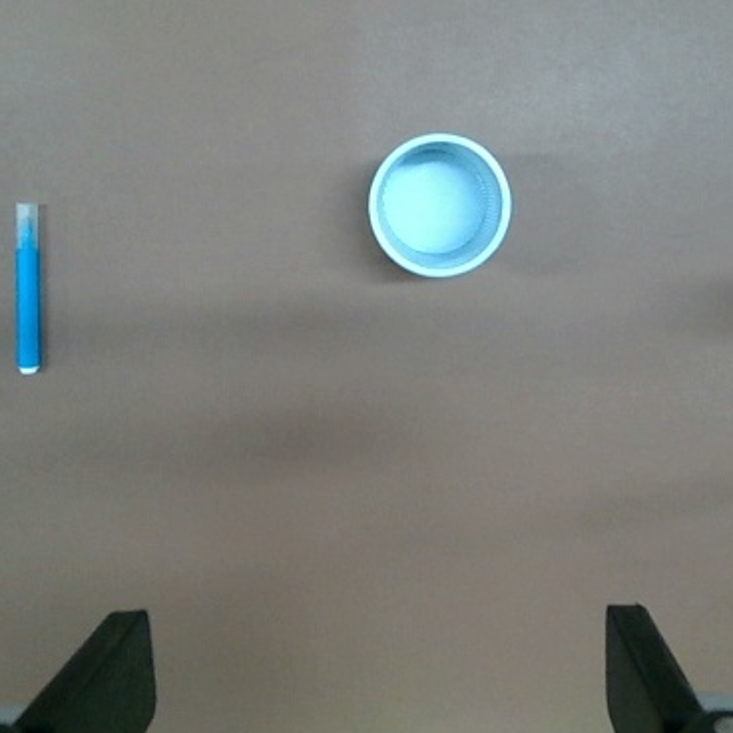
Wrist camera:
Q: Q: in the gripper's own frame, how should the end effector translate to align with the pale blue cup at (441, 208)? Use a full sentence.
A: The planar move that aligns the end effector with the pale blue cup at (441, 208) is 2.2 centimetres right and 10.9 centimetres up.
Q: How far must you still advance to be level with the pale blue cup at (441, 208)? Use a full sentence.
A: The approach-axis offset between the TCP and the pale blue cup at (441, 208) is 42.8 centimetres.
